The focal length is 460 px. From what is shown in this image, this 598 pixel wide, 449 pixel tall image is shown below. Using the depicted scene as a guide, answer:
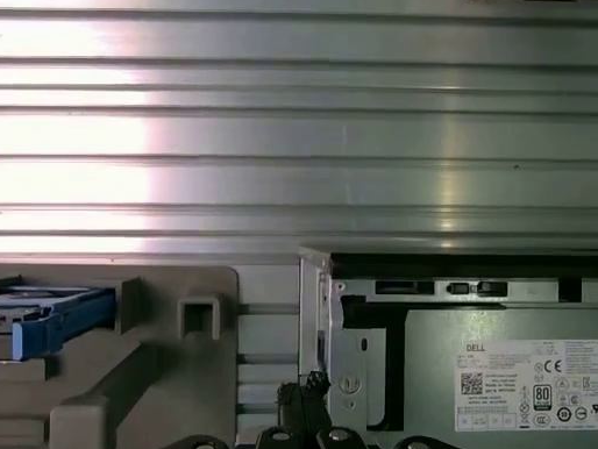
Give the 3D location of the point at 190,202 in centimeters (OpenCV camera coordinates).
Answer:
(-8.8, -1.7, 36.6)

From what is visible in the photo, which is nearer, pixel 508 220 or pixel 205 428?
pixel 205 428

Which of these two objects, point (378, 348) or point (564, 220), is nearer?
point (378, 348)

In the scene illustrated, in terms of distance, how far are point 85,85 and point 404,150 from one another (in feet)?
0.867

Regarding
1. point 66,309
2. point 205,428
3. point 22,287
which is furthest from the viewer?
point 205,428

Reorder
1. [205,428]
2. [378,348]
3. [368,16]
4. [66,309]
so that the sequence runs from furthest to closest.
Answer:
[368,16] > [205,428] > [66,309] > [378,348]

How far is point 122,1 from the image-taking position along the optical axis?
0.364 meters

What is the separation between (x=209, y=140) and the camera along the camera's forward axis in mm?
368

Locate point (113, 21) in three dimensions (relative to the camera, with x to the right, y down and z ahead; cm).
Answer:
(-15.1, -16.5, 36.4)

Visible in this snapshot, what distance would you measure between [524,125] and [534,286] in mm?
225

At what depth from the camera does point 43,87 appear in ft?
1.177

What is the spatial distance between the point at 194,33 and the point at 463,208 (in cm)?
26.2

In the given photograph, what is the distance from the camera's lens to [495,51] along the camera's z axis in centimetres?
38.9

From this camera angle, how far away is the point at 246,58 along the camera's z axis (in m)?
0.371

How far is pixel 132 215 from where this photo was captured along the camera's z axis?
1.188ft

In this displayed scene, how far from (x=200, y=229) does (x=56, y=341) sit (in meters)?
0.156

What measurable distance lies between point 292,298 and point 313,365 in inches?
2.13

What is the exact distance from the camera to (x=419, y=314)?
21.5cm

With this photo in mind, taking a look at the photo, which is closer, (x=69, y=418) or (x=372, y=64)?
(x=69, y=418)

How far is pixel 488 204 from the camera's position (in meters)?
0.386

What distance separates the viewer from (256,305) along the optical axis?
367 mm

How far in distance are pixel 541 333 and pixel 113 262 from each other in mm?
298

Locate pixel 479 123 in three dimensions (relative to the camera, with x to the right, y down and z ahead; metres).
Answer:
(0.149, -0.083, 0.387)
